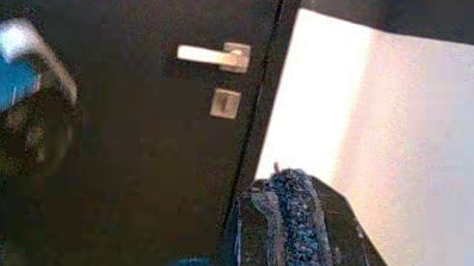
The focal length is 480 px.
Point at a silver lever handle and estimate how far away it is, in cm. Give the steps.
Position in the image: (231, 60)
Opposite edges: (177, 57), (248, 57)
Size in the image = 248 − 177 = 71 px
True size ≈ 13.0 cm
Depth = focal length × true size ÷ size in the image = 480 × 13.0 ÷ 71 = 87.9 cm
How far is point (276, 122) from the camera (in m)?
0.947
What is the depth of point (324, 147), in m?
0.984
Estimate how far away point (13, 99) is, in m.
0.149
